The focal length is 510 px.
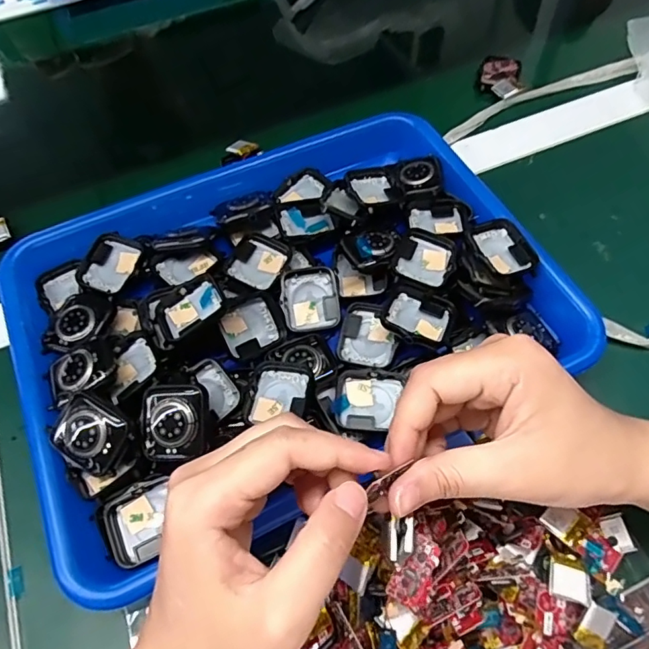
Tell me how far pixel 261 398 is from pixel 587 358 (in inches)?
7.58

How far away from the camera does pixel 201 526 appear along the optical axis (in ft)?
0.57

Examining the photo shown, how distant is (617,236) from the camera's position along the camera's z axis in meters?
0.38

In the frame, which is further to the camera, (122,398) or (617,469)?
(122,398)

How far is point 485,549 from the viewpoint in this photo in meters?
0.26

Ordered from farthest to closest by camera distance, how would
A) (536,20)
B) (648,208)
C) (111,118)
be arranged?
(111,118) > (536,20) > (648,208)

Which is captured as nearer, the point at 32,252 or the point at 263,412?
the point at 263,412

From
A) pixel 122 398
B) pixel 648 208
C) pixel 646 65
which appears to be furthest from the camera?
pixel 646 65

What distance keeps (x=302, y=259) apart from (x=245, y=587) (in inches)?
8.86

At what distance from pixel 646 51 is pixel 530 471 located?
1.456 feet

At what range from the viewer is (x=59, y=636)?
0.28 metres

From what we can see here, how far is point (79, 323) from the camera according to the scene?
0.31 meters

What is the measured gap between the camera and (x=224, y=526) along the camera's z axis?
6.99 inches

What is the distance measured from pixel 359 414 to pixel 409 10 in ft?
2.63

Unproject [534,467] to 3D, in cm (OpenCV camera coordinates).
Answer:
(8.5, 5.8, 20.3)

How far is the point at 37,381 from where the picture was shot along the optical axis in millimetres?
291

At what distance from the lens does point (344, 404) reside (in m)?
0.29

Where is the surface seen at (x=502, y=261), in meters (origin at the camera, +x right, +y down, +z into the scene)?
(0.115, -0.040, 0.326)

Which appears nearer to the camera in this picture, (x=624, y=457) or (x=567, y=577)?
(x=624, y=457)

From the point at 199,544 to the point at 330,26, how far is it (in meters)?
0.83

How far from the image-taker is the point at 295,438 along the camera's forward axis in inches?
7.36

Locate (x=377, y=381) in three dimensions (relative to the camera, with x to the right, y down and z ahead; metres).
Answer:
(0.031, 0.034, 0.300)
